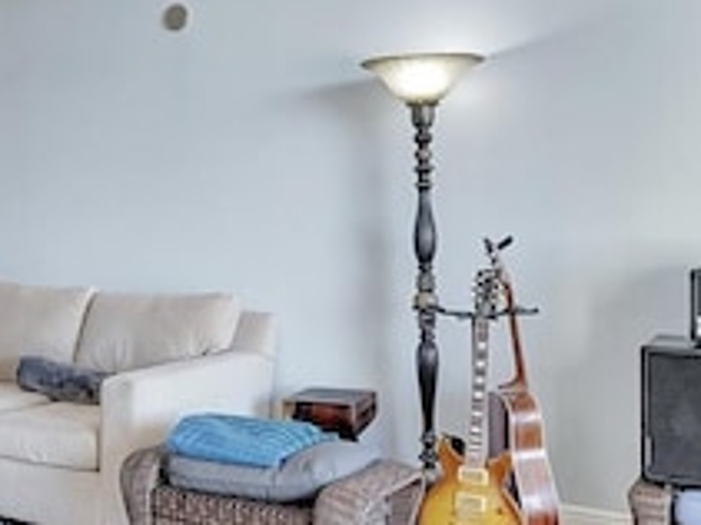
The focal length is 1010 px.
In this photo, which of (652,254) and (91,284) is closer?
(652,254)

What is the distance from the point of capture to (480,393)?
3.23 meters

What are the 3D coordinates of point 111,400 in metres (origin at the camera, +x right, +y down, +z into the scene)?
(-0.80, 0.46, 3.32)

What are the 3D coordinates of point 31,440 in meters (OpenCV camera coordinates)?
(-1.13, 0.63, 3.45)

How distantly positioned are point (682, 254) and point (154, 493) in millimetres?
1871

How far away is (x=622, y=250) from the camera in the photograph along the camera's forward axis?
3662mm

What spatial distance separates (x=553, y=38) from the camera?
3.74 metres

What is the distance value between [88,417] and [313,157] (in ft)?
4.47

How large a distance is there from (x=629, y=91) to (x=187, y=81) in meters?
1.76

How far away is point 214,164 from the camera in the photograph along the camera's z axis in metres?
4.30

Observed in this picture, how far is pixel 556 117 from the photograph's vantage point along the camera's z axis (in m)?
3.74

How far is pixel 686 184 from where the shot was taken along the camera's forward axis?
3.58 meters

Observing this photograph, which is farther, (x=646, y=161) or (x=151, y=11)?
(x=151, y=11)

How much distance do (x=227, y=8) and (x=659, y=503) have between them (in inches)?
99.5

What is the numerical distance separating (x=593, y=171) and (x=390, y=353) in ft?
3.21

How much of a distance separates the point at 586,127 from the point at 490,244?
54 cm

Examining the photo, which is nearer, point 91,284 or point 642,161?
point 642,161

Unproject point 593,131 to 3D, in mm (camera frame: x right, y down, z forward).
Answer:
(784, -448, 3690)

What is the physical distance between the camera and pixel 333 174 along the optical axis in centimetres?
406

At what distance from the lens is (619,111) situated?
3.66 m

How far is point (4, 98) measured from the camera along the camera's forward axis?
4.81 metres
